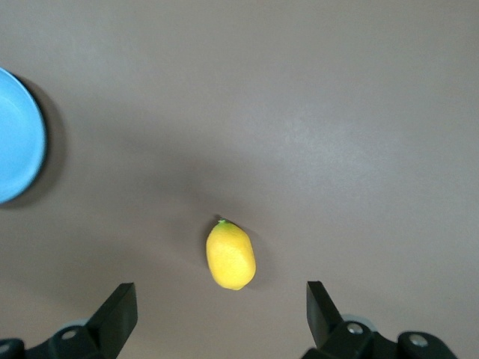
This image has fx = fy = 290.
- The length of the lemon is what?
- around 3.6 inches
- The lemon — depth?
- around 14.0 inches
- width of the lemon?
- around 2.3 inches
